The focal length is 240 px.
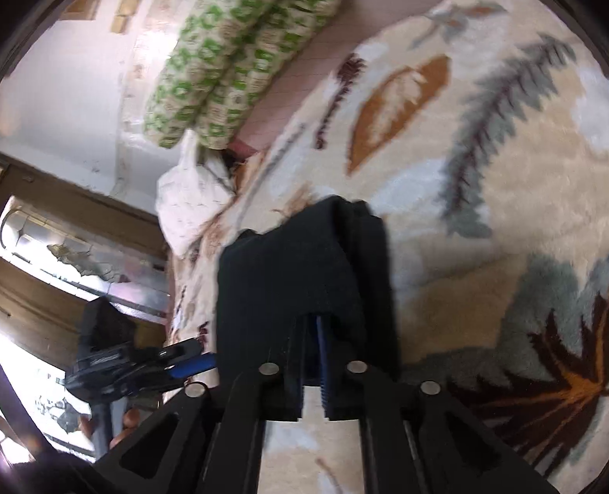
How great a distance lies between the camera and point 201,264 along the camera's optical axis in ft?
1.987

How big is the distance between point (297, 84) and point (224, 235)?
35.5cm

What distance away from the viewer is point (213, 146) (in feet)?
1.629

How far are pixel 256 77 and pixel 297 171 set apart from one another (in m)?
0.208

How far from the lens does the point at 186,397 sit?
0.059 m

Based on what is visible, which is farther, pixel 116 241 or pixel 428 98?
pixel 116 241

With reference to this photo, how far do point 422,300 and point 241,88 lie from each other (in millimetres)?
434

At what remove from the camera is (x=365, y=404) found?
0.059 metres

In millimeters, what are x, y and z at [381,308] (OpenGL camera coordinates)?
(45, -35, -130)

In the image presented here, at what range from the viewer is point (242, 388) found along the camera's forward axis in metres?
0.067

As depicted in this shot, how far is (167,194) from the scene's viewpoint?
633mm

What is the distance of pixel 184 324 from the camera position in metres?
0.561

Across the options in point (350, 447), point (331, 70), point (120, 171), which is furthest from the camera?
point (120, 171)

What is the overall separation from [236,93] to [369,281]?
1.363 feet

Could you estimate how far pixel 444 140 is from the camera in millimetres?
139

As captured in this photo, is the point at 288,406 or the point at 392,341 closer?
the point at 288,406

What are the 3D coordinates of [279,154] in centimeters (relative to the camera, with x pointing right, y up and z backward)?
(-4.5, 16.9, -41.4)

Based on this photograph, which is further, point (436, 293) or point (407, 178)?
point (407, 178)

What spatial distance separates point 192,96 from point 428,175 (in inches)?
16.04

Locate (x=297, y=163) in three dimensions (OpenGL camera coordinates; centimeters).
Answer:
(-1.0, 12.0, -32.9)

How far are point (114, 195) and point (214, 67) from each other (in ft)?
4.033

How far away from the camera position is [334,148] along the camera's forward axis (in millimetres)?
259

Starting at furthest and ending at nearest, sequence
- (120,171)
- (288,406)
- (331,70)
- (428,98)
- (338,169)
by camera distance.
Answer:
1. (120,171)
2. (331,70)
3. (338,169)
4. (428,98)
5. (288,406)
